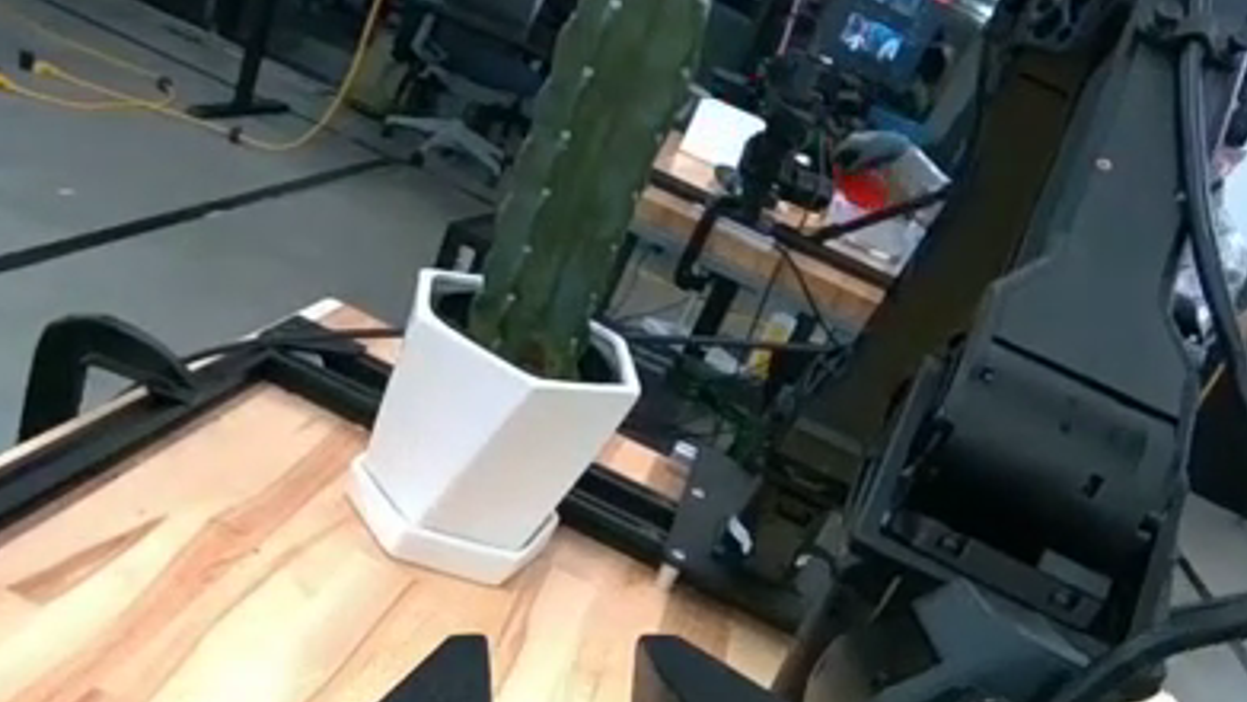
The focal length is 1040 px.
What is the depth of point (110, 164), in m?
3.613
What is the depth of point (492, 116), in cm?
461.5
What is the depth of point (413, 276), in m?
3.683
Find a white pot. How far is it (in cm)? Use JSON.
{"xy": [492, 435], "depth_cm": 54.9}
